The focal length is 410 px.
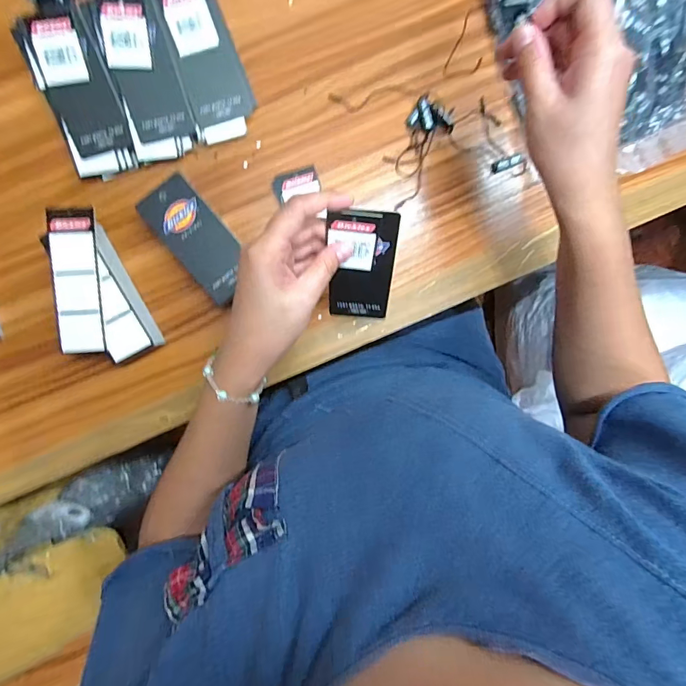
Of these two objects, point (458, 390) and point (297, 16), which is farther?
point (297, 16)

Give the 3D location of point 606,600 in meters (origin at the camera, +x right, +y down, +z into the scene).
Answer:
(0.109, 0.107, 0.169)

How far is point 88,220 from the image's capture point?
34.5 cm

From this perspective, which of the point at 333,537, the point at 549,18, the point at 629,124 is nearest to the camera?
the point at 333,537

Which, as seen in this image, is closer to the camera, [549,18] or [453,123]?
[549,18]

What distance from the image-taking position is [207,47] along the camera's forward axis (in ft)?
1.14

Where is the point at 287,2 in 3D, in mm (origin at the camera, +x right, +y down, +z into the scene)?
(-50, -309, 370)

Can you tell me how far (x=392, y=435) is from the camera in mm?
280

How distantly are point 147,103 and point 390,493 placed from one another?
1.218 ft

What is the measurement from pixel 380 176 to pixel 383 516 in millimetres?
300

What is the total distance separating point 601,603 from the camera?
16.8 centimetres

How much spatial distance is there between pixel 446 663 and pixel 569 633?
51 millimetres

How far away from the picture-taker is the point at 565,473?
0.735 feet

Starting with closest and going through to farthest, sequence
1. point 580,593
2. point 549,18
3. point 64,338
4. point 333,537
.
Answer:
point 580,593 < point 333,537 < point 549,18 < point 64,338

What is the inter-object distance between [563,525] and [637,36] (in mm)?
408

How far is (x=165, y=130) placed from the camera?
35.9 centimetres

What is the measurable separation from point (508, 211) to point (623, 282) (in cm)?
14.1

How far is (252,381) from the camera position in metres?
0.29

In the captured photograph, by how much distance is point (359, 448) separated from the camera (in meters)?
0.28

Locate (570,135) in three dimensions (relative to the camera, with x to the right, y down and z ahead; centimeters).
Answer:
(14.1, -12.8, 25.3)

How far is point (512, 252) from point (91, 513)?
580 millimetres

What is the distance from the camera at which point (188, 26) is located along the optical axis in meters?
0.34

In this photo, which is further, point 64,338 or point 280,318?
point 64,338
